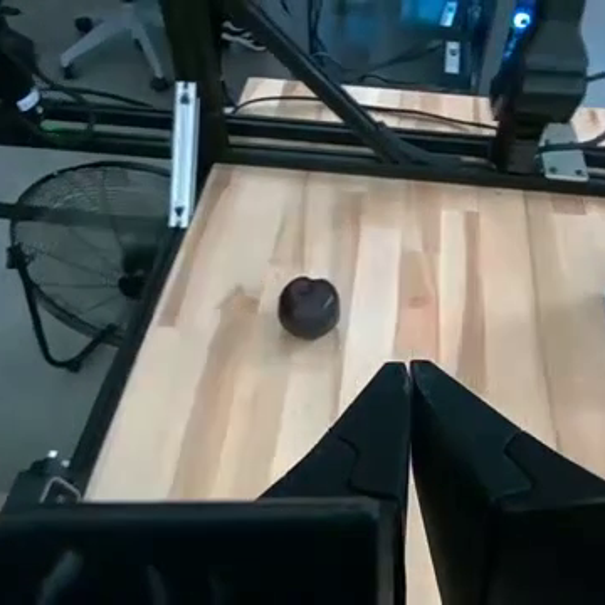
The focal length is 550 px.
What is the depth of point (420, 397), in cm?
9.0
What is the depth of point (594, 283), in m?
0.571
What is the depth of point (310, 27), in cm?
165.6
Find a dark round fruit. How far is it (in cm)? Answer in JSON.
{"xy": [310, 311], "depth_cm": 48.5}
